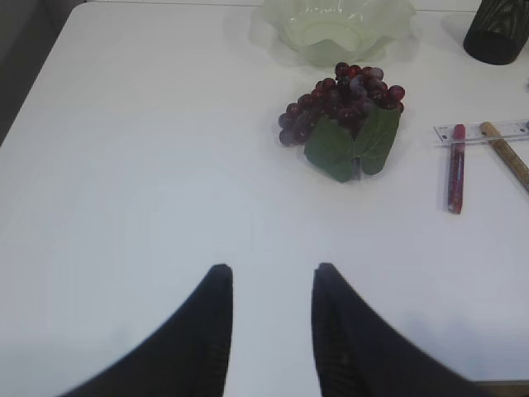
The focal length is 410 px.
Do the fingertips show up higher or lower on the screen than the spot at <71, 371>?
Higher.
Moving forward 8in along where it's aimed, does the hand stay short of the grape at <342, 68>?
Yes.
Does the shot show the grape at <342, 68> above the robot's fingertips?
Yes.
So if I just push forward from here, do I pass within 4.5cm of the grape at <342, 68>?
No.
